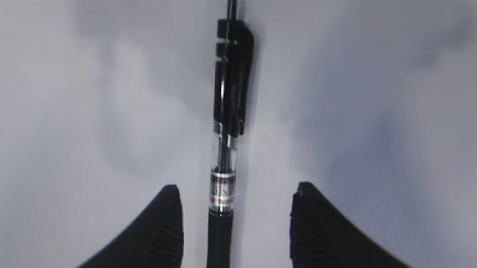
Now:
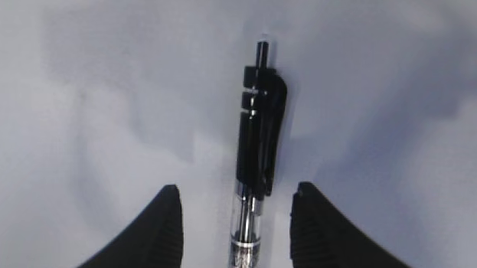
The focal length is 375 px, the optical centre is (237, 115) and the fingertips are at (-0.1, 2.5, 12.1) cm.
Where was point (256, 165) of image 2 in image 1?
[230, 106]
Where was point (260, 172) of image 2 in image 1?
[234, 113]
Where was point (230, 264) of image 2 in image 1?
[211, 194]
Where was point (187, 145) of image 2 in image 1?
[171, 89]
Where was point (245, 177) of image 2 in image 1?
[221, 117]
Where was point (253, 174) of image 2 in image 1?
[228, 114]
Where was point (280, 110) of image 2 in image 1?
[249, 58]
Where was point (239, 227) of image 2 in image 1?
[217, 162]
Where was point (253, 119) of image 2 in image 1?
[226, 66]
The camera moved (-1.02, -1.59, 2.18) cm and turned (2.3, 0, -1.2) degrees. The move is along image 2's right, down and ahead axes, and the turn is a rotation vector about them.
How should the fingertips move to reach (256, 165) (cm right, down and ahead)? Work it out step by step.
Match in image 1: (230, 106)
Lens distortion: small
Without the rotation = (230, 106) rotated by (-2.3, 0, 1.2) degrees = (230, 121)
Parallax in y = 121 − 165 = -44 px
Pixels from centre = 121 − 115 = 6 px
Depth = (focal length × move down − pixels from centre × move ahead) / parallax = (375 × (-1.59) − 6 × 2.18) / (-44) = (-596.25 − 13.08) / (-44) = -609.33 / (-44) = 13.8 cm
Right of the camera = (x − centre x) × depth / focal length = (256 − 237) × 13.8 / 375 = 0.7 cm
Down from the camera = (y − centre y) × depth / focal length = (165 − 115) × 13.8 / 375 = 1.8 cm
From the fingertips = (right, down, depth) − fingertips = (0.7, 1.8, 13.8) − (-0.1, 2.5, 12.1) = (0.8, -0.7, 1.7) cm
Between the fingers? no
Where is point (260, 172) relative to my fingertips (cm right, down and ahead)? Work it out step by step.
Match in image 1: (234, 113)
Lens distortion: small
Without the rotation = (234, 113) rotated by (-2.3, 0, 1.2) degrees = (234, 128)
Parallax in y = 128 − 172 = -44 px
Pixels from centre = 128 − 115 = 13 px
Depth = (focal length × move down − pixels from centre × move ahead) / parallax = (375 × (-1.59) − 13 × 2.18) / (-44) = (-596.25 − 28.34) / (-44) = -624.59 / (-44) = 14.2 cm
Right of the camera = (x − centre x) × depth / focal length = (260 − 237) × 14.2 / 375 = 0.9 cm
Down from the camera = (y − centre y) × depth / focal length = (172 − 115) × 14.2 / 375 = 2.2 cm
From the fingertips = (right, down, depth) − fingertips = (0.9, 2.2, 14.2) − (-0.1, 2.5, 12.1) = (1.0, -0.3, 2.1) cm
Between the fingers? no
